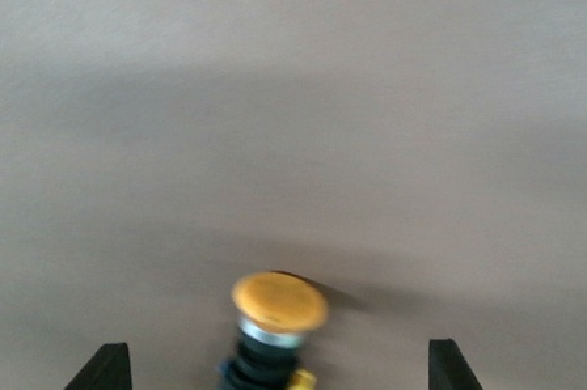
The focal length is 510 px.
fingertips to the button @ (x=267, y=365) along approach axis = 0.051 metres
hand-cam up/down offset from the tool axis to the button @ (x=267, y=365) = 0.034 metres down
